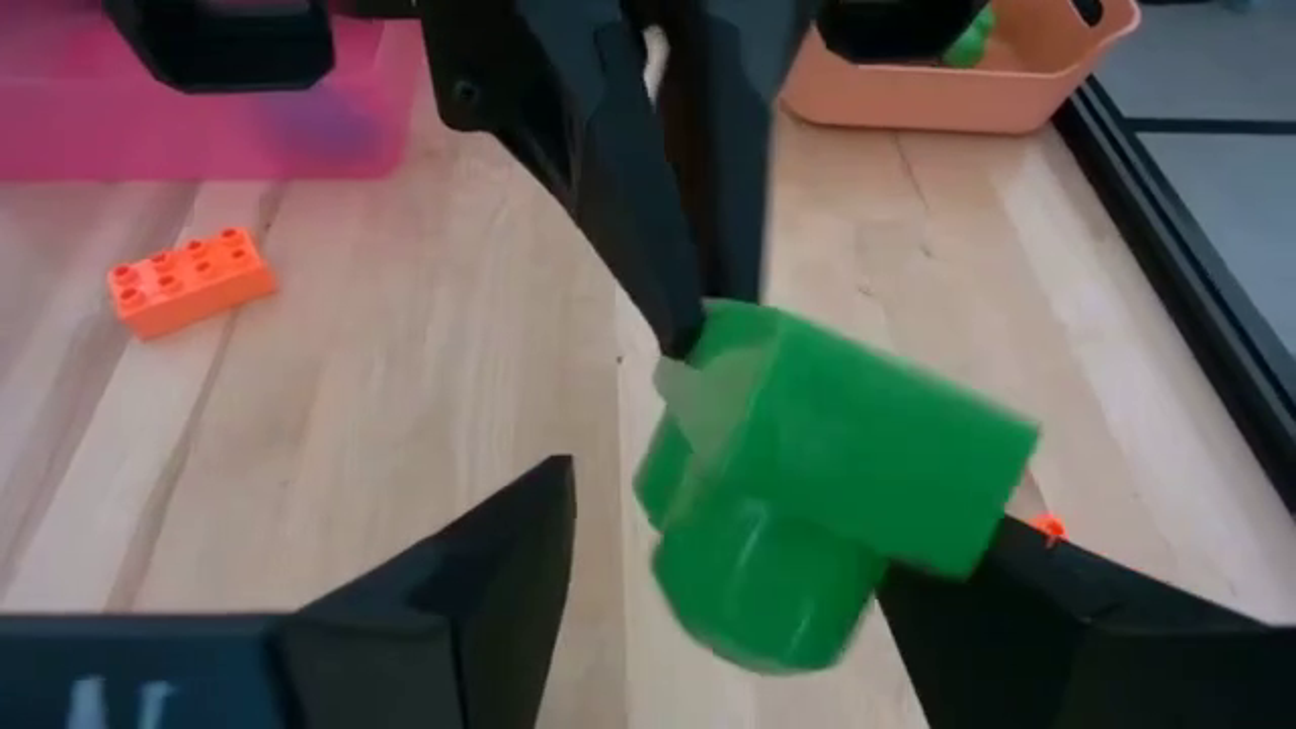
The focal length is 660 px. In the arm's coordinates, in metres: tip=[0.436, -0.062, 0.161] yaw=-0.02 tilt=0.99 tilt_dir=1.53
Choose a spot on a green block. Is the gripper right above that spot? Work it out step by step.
Green block: at (831, 466)
Where the gripper would land: (715, 478)
Offset right in the image ≈ 0.006 m
Offset up in the image ≈ -0.019 m
Image right, in the arm's axes = (cos(yaw), sin(yaw)) = (cos(-0.02), sin(-0.02)) = (1.000, -0.020)
Image up, in the arm's axes = (-sin(yaw), cos(yaw)) = (0.020, 1.000)
Move = offset right · image right + offset up · image up = 0.006 · (1.000, -0.020) + (-0.019) · (0.020, 1.000) = (0.006, -0.019) m
New position = tip + move = (0.436, -0.062) + (0.006, -0.019) = (0.442, -0.081) m
Length of the move = √(0.006² + (-0.019)²) = 0.01992 m
Lined up (within 0.02 m)? 0.01992 < 0.02, so yes
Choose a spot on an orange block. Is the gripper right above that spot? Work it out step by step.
Orange block: at (195, 280)
Where the gripper would land: (715, 478)
Offset right in the image ≈ -0.221 m
Offset up in the image ≈ 0.162 m
Image right, in the arm's axes = (cos(yaw), sin(yaw)) = (cos(-0.02), sin(-0.02)) = (1.000, -0.020)
Image up, in the arm's axes = (-sin(yaw), cos(yaw)) = (0.020, 1.000)
Move = offset right · image right + offset up · image up = -0.221 · (1.000, -0.020) + 0.162 · (0.020, 1.000) = (-0.218, 0.166) m
New position = tip + move = (0.436, -0.062) + (-0.218, 0.166) = (0.218, 0.104) m
Length of the move = √((-0.218)² + 0.166²) = 0.274 m
Lined up (within 0.02 m)? 0.274 ≥ 0.02, so no
